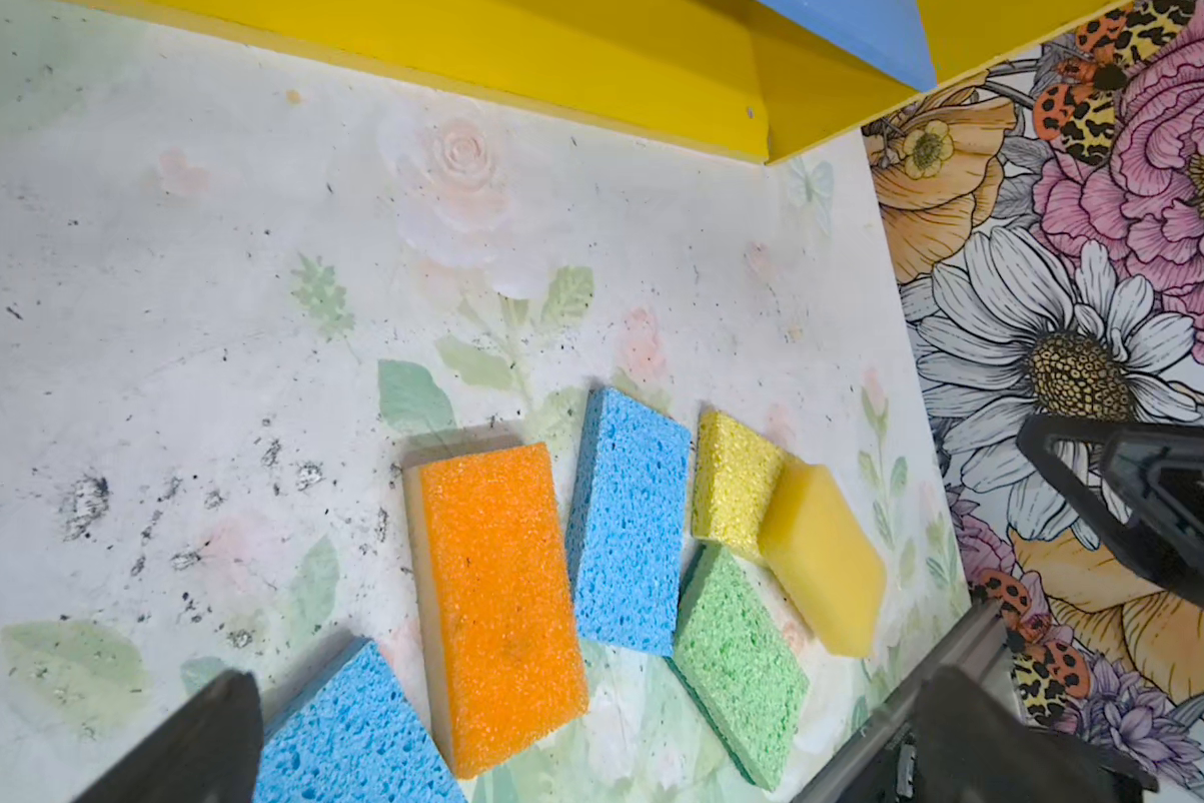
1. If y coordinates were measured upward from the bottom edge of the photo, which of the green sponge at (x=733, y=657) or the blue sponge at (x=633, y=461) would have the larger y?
the blue sponge
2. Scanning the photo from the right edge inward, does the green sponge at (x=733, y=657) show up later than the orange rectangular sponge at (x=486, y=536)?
no
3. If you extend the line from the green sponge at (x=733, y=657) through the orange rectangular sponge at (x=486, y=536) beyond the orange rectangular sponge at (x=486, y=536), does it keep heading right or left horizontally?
left
